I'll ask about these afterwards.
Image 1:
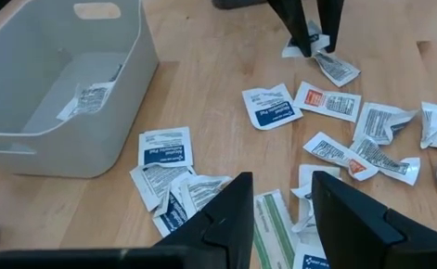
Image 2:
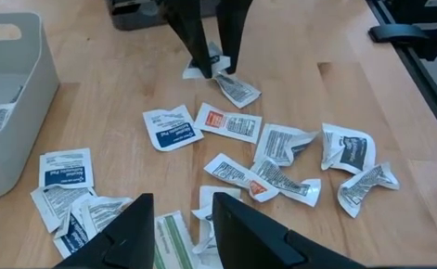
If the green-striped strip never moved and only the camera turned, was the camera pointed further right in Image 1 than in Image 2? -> no
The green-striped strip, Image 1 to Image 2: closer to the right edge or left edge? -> left edge
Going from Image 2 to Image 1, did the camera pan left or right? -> left
